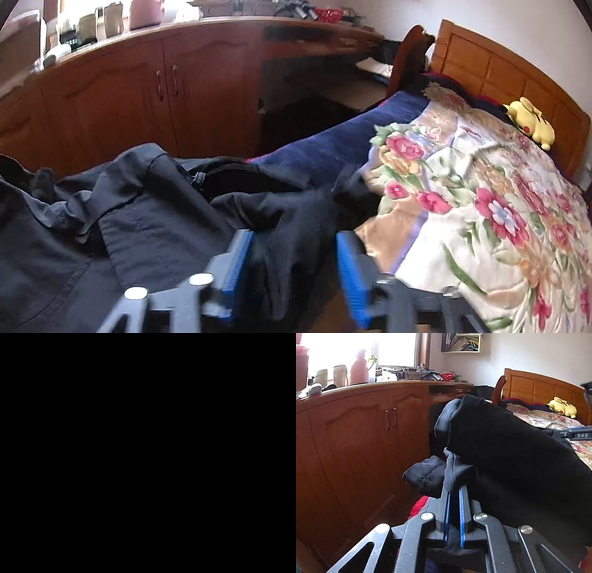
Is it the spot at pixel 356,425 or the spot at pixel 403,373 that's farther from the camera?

The spot at pixel 403,373

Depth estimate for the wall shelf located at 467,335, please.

58.1 inches

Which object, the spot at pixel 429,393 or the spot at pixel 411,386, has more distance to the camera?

The spot at pixel 429,393

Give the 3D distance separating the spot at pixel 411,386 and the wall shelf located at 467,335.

59.2 inches

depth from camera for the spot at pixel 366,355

24.2 inches

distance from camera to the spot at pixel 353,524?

19.7 inches

